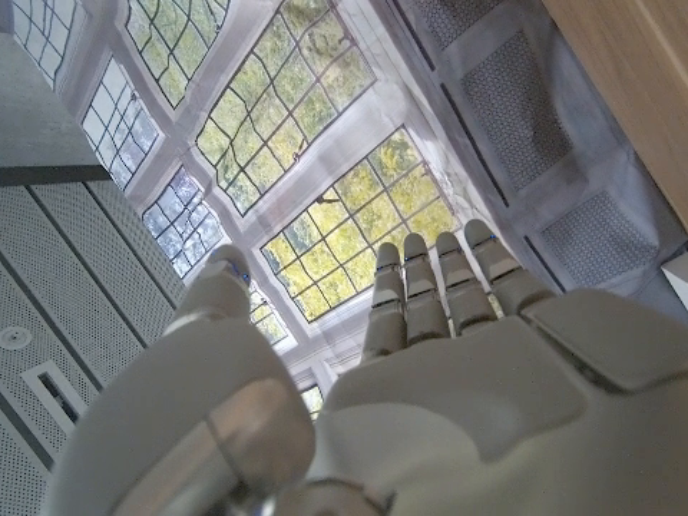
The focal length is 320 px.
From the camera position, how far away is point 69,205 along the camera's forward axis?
144.5 cm

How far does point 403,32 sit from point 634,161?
353mm

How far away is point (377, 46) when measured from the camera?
439 millimetres

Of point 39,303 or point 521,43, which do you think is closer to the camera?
point 521,43

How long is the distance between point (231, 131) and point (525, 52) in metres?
0.475

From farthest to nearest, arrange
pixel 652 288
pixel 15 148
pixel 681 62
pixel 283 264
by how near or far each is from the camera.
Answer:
pixel 15 148
pixel 283 264
pixel 652 288
pixel 681 62

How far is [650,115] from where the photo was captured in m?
0.320

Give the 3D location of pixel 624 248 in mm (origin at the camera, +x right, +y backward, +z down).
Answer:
(395, -412, -12)

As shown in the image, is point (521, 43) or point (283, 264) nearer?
point (521, 43)

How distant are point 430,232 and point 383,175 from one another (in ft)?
0.356

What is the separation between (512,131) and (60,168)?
5.895 ft

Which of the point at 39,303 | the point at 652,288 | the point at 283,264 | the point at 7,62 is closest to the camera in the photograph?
the point at 652,288

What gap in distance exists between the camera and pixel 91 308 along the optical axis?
4.272ft

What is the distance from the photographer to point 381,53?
17.30 inches

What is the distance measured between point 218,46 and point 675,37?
57.7 centimetres

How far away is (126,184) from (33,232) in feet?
2.827

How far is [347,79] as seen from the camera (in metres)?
0.459

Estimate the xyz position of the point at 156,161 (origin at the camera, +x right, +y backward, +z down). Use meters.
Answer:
(-0.381, -0.704, -0.183)

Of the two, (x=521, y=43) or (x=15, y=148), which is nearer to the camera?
(x=521, y=43)

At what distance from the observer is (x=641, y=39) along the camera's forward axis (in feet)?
0.881

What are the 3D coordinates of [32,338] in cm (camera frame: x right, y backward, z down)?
(-100.9, -114.1, 24.5)

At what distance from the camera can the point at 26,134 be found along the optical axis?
1.288 meters

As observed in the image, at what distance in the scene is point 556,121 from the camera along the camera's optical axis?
0.427 m
